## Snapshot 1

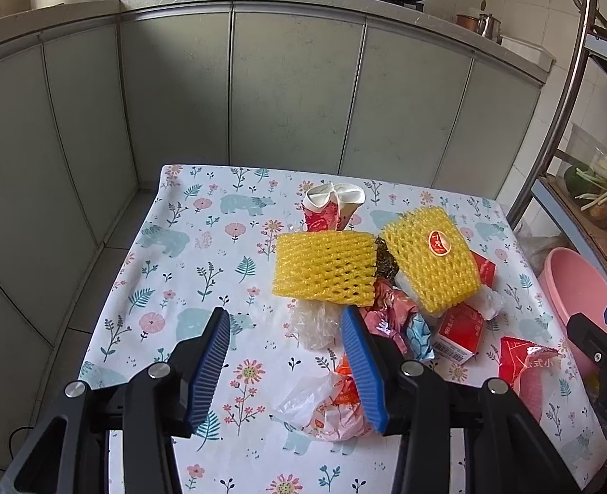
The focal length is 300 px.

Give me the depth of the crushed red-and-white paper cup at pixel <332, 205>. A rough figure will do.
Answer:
25 centimetres
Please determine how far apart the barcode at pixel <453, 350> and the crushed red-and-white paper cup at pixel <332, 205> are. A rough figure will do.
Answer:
16 centimetres
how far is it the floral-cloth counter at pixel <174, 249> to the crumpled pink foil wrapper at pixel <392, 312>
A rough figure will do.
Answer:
21 centimetres
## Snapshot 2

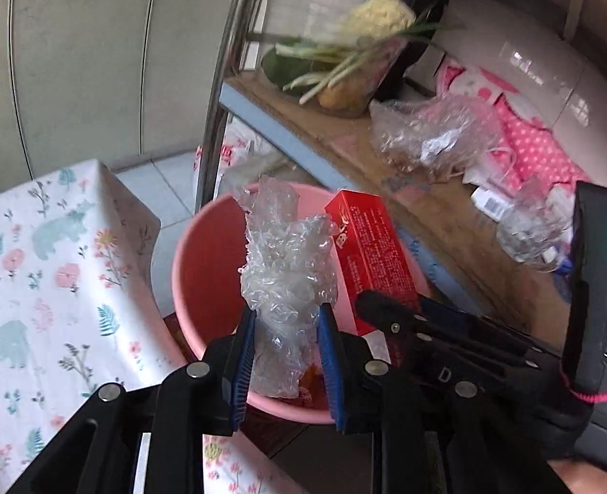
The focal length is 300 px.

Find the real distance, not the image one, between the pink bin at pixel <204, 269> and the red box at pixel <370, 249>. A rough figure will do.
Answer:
14 centimetres
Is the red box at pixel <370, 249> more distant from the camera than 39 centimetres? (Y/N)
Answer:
N
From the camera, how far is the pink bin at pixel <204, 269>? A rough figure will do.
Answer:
24 centimetres
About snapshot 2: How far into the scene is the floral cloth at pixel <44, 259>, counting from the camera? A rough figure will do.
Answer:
17 centimetres
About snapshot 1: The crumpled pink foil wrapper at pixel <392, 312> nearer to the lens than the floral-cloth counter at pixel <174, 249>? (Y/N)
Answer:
Y
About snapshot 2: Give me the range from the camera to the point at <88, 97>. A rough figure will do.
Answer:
59 centimetres
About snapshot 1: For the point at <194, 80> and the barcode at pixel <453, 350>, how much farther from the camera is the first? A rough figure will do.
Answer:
56 centimetres
